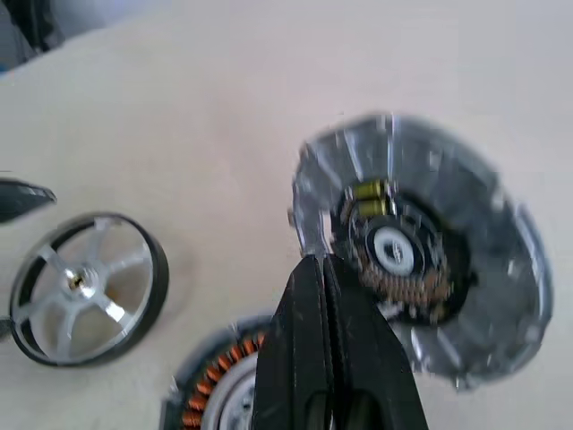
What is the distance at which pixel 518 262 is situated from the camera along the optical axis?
79 mm

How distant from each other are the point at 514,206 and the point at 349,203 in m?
0.051

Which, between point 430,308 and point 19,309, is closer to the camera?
point 430,308

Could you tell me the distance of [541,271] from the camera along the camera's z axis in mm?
76

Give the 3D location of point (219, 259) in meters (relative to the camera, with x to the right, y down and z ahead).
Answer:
(-0.039, 0.028, 0.220)

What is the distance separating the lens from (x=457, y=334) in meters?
0.103

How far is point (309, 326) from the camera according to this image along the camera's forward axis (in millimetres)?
68

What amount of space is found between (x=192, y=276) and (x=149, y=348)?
0.153ft

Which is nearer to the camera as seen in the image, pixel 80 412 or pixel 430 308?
pixel 430 308

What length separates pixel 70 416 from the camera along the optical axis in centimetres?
16.6

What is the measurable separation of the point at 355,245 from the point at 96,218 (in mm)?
152

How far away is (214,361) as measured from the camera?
6.00 inches

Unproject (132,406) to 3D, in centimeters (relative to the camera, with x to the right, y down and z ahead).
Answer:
(-7.1, 9.1, 16.6)

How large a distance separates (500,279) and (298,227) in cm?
7.4

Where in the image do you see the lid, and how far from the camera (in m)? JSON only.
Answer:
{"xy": [422, 250], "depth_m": 0.105}

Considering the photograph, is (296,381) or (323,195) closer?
(296,381)

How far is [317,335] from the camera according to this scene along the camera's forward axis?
2.63 inches

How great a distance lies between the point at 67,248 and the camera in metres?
0.203
